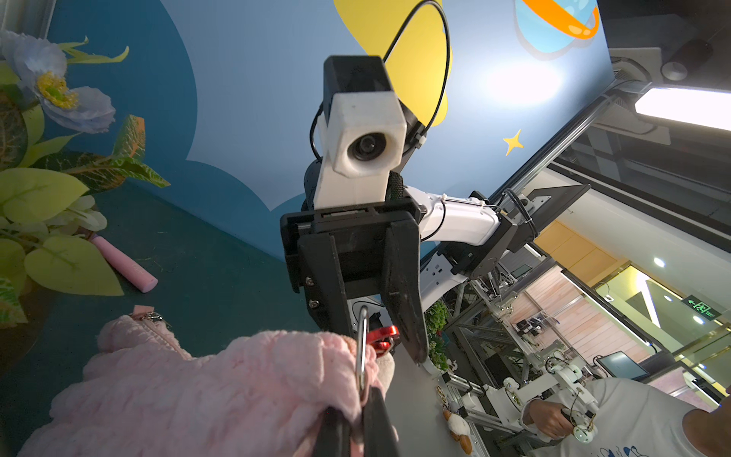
### Can you estimate how far pixel (x=474, y=179) is from pixel (x=71, y=285) in cm? Roughly is fine. Digits only.
80

### Tell me which of pixel (x=474, y=179) and pixel (x=289, y=97) is more distant from the lens.
pixel (x=474, y=179)

### As seen in the photo, which lies farther from the camera: pixel (x=146, y=274) or pixel (x=71, y=285)?
pixel (x=146, y=274)

### distance pixel (x=74, y=254) and pixel (x=382, y=287)
Use cm. Roughly is fine. Digits only.
21

### Is pixel (x=74, y=254) or is pixel (x=243, y=215) the farther one from the camera?
pixel (x=243, y=215)

### what is distance of pixel (x=382, y=287) to the camera
Use cm. Roughly is fine. Digits only.
21

